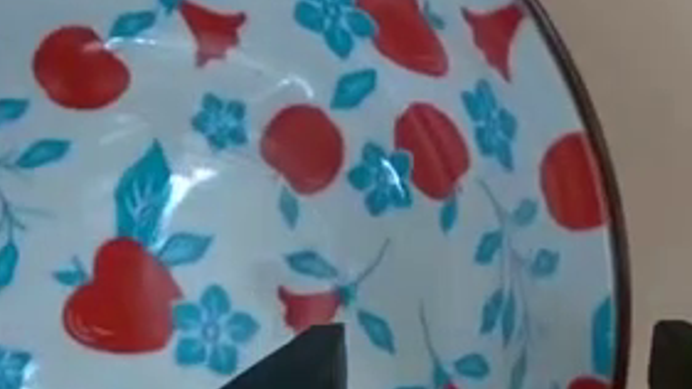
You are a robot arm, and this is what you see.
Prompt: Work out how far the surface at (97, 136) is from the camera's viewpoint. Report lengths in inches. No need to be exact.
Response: Maybe 5in.

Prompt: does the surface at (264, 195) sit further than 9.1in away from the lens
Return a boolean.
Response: false

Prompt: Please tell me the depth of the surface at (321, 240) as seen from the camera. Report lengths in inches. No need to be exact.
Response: About 5in from the camera.

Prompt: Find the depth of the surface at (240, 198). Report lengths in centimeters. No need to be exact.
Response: Roughly 14cm from the viewpoint.

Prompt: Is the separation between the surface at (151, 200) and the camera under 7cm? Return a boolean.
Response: false

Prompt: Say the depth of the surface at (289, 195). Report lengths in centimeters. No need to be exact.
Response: Looks like 14cm.

